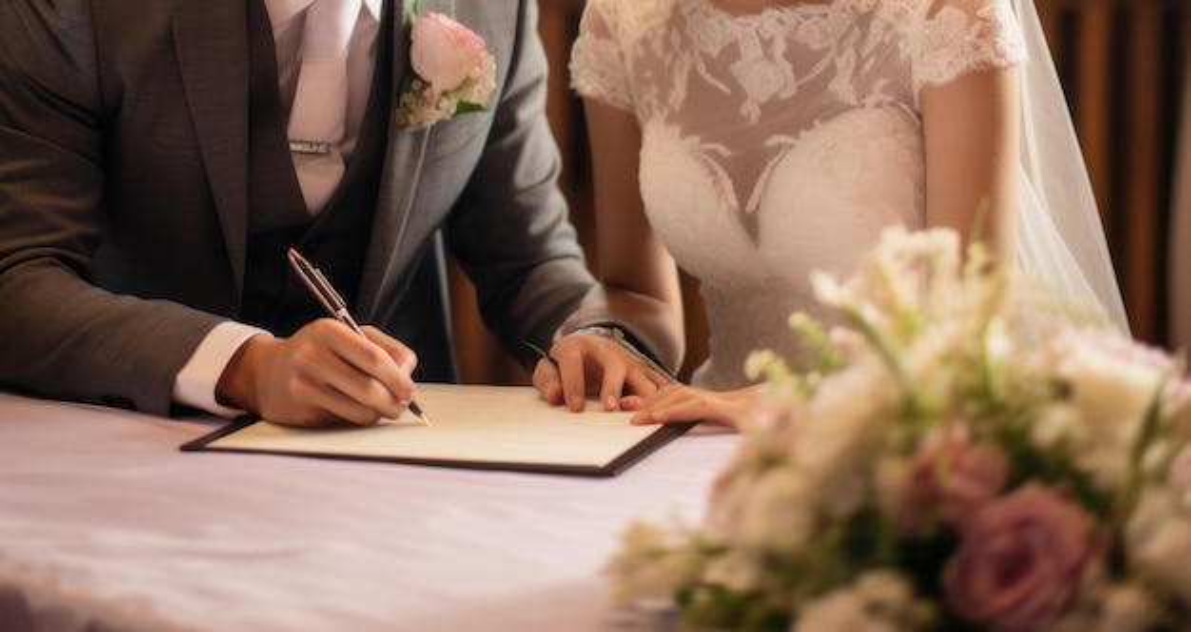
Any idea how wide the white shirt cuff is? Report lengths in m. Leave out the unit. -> 0.06
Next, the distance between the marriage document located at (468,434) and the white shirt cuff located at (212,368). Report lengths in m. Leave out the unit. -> 0.18
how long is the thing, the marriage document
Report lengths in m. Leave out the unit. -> 0.30
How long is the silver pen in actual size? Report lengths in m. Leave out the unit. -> 0.15
